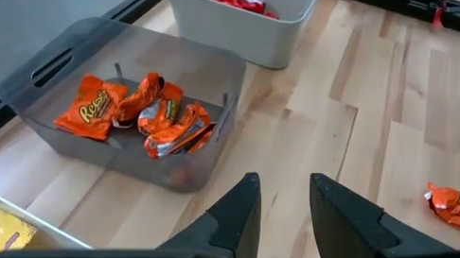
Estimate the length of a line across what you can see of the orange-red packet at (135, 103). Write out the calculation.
Physical span: about 7.3 cm
Opposite edges: (115, 126), (160, 76)
Span in the image = sqrt((160 - 115)^2 + (126 - 76)^2) = 67 px
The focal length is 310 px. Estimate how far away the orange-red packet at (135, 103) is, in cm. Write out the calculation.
Depth = focal length * physical span / span in the image = 310 * 7.3 / 67 = 33.8 cm
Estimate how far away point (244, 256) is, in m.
0.068
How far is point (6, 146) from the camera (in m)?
0.319
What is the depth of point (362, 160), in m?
0.351
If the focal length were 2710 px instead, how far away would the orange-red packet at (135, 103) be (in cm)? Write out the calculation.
Depth = focal length * physical span / span in the image = 2710 * 7.3 / 67 = 295.3 cm
